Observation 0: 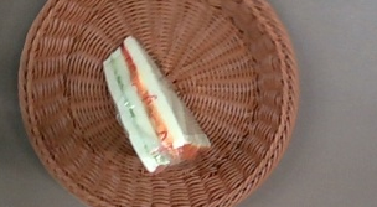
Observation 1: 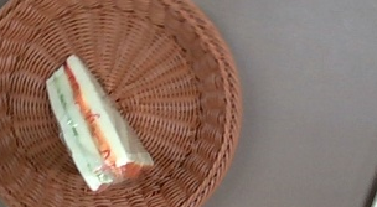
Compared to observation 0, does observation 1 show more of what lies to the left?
no
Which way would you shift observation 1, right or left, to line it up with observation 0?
right
